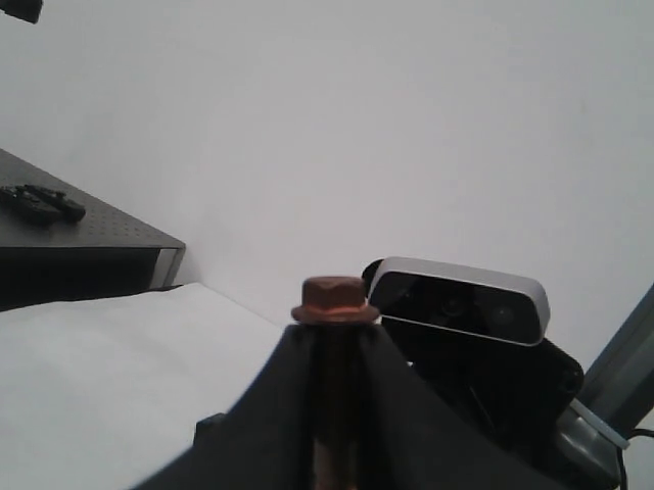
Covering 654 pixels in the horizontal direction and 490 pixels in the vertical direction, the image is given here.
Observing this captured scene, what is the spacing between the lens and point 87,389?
464mm

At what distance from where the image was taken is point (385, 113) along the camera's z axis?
772 millimetres

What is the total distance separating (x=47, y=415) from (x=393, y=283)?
34.1 centimetres

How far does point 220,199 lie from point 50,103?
0.439 meters

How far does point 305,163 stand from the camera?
0.818m

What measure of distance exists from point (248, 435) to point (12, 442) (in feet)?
1.263

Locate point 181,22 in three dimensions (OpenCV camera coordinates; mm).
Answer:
(-259, -356, 902)

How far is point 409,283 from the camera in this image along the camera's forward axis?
8.57 inches

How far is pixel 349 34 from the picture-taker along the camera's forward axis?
792mm

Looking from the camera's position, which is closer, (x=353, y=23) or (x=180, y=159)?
(x=353, y=23)

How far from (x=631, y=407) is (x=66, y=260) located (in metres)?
0.634

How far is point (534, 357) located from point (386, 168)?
0.566m

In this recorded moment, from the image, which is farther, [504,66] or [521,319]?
[504,66]

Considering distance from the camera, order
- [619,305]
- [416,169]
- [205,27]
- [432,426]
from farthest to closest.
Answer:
1. [205,27]
2. [416,169]
3. [619,305]
4. [432,426]

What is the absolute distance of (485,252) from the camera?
720 millimetres

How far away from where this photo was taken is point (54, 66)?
1.009 meters

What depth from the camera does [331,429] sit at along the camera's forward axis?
0.100 metres

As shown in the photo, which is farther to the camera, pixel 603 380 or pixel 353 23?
pixel 353 23

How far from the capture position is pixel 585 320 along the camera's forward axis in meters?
0.675

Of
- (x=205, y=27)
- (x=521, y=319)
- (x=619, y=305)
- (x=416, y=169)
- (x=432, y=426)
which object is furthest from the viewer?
(x=205, y=27)

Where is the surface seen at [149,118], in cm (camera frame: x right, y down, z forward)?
(-32.5, -19.1, 92.8)

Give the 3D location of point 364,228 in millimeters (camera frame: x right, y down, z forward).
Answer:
(57, 7, 782)

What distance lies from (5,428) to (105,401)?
0.091 m
